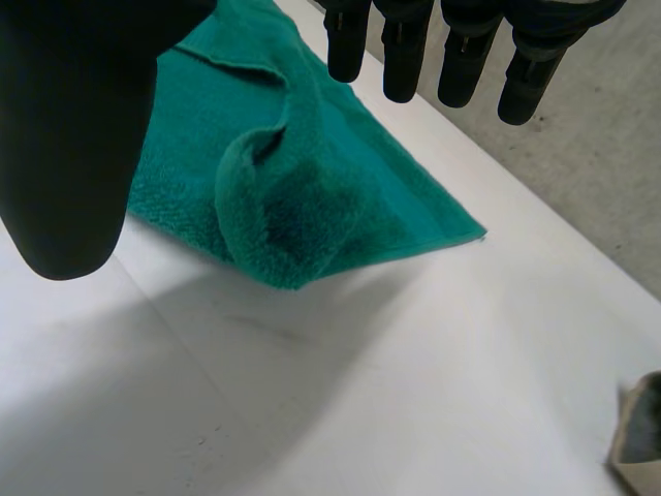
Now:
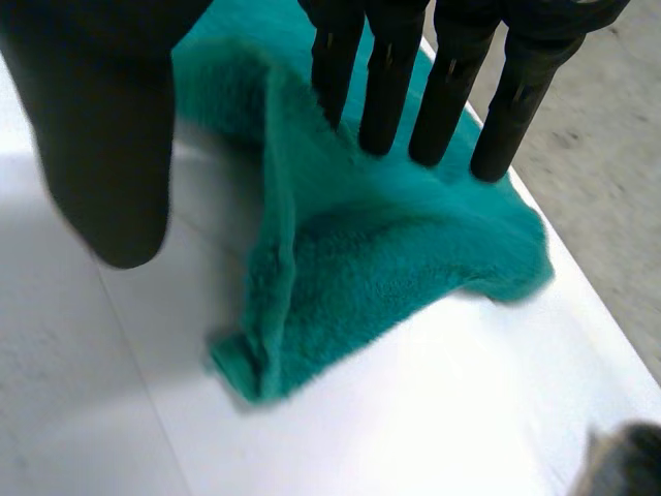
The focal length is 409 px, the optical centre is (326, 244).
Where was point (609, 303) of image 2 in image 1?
[618, 259]
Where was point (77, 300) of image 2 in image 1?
[209, 409]
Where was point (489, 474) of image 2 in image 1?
[534, 451]
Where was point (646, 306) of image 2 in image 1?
[651, 253]
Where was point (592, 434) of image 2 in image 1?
[622, 391]
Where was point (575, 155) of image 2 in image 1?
[547, 135]
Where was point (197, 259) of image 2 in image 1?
[272, 352]
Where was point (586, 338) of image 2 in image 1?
[600, 302]
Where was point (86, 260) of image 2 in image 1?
[204, 379]
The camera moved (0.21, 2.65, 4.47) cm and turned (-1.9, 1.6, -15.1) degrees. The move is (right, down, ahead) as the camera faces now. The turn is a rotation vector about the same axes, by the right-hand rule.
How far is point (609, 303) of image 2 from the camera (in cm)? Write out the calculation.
Same point in image 1: (618, 259)
Lens distortion: small
Corrected for the turn = (618, 259) rotated by (1.9, -1.6, 15.1) degrees = (588, 318)
Shift in x = 588 - 609 = -21 px
Pixels from centre = 588 - 326 = 262 px
Depth = (focal length * move right - pixels from centre * move ahead) / shift = (409 * 0.21 - 262 * 4.47) / (-21) = (85.89 - 1171.14) / (-21) = -1085.25 / (-21) = 51.7 cm
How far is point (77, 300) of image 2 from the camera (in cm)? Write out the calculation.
Same point in image 1: (209, 409)
Lens distortion: small
Corrected for the turn = (209, 409) rotated by (1.9, -1.6, 15.1) degrees = (161, 358)
Shift in x = 161 - 77 = 84 px
Pixels from centre = 161 - 326 = -165 px
Depth = (focal length * move right - pixels from centre * move ahead) / shift = (409 * 0.21 - (-165) * 4.47) / 84 = (85.89 - (-737.55)) / 84 = 823.44 / 84 = 9.8 cm
